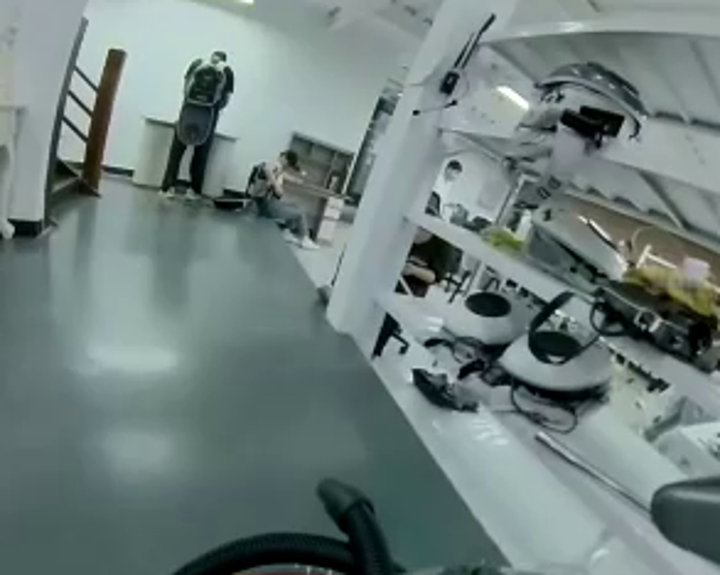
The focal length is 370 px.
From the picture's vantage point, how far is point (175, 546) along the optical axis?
70.6 cm

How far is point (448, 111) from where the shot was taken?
1674 millimetres

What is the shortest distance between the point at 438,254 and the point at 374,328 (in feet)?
2.395

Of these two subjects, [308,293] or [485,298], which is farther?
[308,293]

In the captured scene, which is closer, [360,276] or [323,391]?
[323,391]

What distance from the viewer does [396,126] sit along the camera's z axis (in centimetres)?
181.1

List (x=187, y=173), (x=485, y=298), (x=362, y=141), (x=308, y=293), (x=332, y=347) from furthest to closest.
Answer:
(x=362, y=141)
(x=187, y=173)
(x=308, y=293)
(x=332, y=347)
(x=485, y=298)

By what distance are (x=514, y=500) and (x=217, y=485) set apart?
3.638 feet

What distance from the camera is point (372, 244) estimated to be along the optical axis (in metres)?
1.884

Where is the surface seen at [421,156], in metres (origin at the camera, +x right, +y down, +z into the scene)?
(0.267, -0.625, 1.763)

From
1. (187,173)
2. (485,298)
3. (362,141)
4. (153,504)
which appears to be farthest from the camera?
(362,141)

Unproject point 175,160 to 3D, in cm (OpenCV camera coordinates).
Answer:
(-201.3, -141.3, 413.8)

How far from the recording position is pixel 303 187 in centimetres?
508.0

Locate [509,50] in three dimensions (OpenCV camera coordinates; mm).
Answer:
(590, -1092, 1510)

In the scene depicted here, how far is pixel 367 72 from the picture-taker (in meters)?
5.207

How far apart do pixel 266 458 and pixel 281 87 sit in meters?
4.908

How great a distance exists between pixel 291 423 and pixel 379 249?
99.1 centimetres

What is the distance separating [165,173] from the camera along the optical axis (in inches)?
164.09

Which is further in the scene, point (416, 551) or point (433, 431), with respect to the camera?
point (433, 431)

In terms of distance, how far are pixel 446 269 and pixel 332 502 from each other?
2204mm

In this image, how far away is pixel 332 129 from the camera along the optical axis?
17.374 ft

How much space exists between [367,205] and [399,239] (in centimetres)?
23.5

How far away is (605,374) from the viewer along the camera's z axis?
3.312 ft
